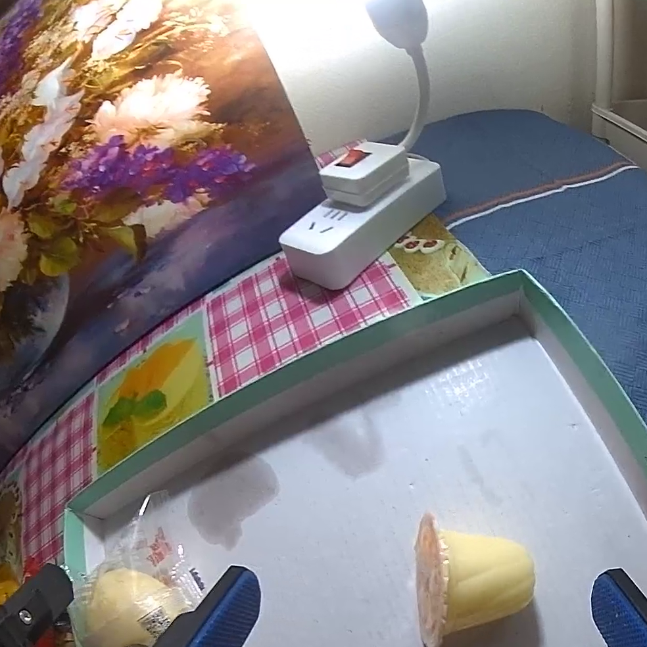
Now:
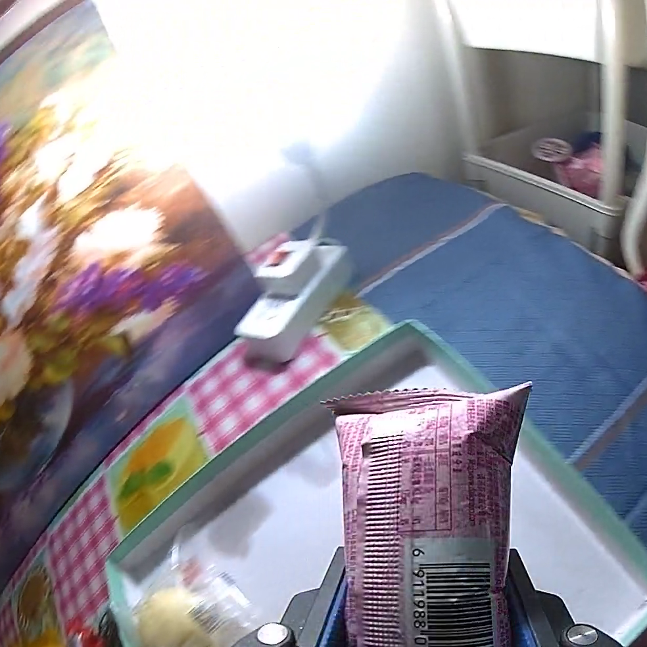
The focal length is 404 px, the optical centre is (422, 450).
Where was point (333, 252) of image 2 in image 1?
[423, 167]
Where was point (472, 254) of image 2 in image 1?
[600, 212]
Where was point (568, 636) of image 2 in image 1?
on the gripper
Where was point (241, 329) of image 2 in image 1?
[288, 237]
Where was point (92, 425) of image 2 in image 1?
[88, 331]
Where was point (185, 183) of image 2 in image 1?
[249, 52]
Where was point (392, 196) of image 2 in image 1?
[504, 128]
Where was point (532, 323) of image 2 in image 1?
out of view
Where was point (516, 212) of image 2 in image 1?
out of view
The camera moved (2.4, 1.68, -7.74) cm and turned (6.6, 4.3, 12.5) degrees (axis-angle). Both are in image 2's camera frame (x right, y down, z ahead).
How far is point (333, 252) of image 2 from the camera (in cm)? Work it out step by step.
Same point in image 1: (423, 167)
Lens distortion: too large to triangulate
Depth by eye ~ 31.5 cm
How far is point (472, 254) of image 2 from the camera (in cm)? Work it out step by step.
Same point in image 1: (600, 212)
Lens distortion: too large to triangulate
Depth by eye ~ 32.2 cm
